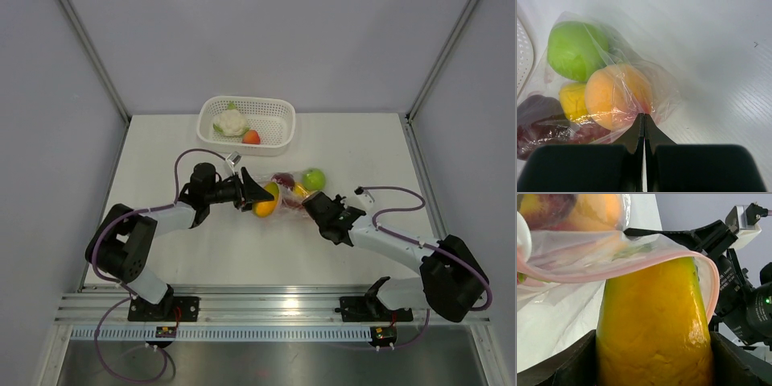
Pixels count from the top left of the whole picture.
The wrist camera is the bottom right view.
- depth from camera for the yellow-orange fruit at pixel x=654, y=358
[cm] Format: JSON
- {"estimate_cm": 10.4}
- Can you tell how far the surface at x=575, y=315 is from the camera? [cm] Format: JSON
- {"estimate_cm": 31.9}
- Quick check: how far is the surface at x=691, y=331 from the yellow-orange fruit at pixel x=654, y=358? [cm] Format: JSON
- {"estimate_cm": 2.2}
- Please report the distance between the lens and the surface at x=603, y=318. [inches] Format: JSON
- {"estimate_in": 4.6}
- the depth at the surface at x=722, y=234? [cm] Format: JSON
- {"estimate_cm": 29.8}
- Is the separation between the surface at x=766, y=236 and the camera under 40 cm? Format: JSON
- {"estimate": false}
